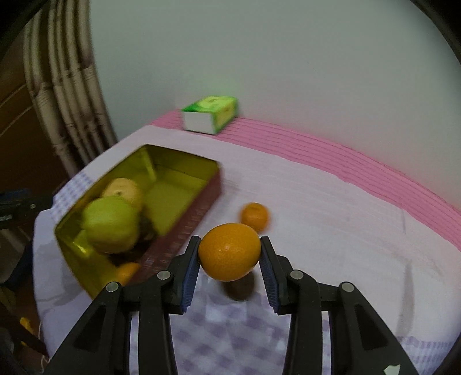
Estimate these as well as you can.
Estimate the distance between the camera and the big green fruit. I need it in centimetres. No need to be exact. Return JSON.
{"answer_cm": 15}
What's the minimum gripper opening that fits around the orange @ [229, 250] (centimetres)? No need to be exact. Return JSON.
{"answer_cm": 4}
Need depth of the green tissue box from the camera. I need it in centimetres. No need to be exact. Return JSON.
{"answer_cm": 37}
